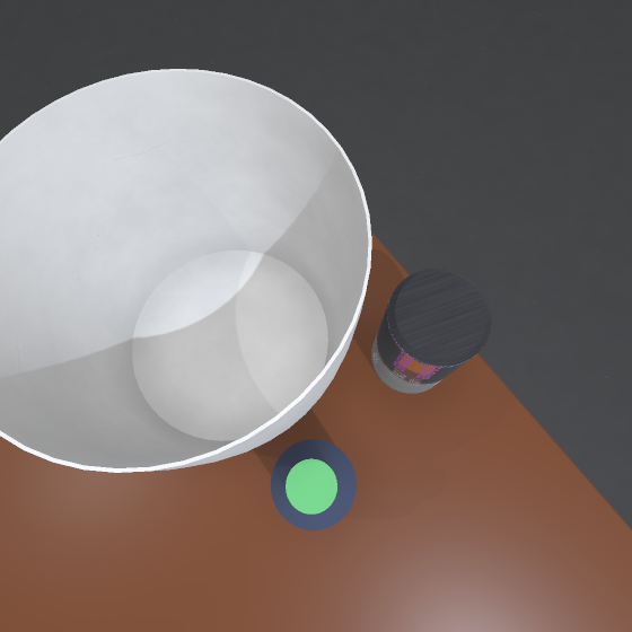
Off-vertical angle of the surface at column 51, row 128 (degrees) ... 1
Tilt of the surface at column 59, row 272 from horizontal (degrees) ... 84
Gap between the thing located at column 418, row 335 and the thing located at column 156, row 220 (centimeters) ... 2.0
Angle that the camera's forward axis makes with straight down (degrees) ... 18
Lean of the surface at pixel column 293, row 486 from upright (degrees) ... 90
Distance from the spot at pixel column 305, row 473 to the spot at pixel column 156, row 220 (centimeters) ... 24.1
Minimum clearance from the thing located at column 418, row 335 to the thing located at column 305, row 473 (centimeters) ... 7.0
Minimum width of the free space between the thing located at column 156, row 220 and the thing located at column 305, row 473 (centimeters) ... 1.0
